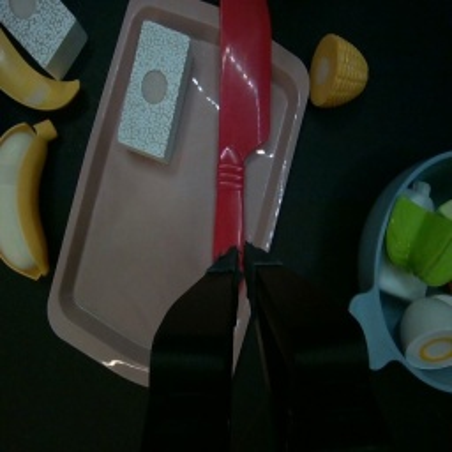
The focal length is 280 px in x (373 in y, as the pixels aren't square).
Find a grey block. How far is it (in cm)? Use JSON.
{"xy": [163, 85], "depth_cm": 20.1}
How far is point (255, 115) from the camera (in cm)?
21.5
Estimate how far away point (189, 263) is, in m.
0.221
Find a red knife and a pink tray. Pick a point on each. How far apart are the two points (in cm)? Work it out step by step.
Red knife: at (235, 106), depth ≈ 21.3 cm
Pink tray: at (106, 265), depth ≈ 21.9 cm
Offset in the image plane ≈ 13.8 cm
Depth offset = 21.9 - 21.3 = 0.6 cm
Straight-line distance = √(offset in the image plane² + depth offset²) = √(13.8² + 0.6²) = 13.8 cm
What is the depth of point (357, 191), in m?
0.225
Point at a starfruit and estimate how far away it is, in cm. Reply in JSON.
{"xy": [410, 230], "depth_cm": 17.3}
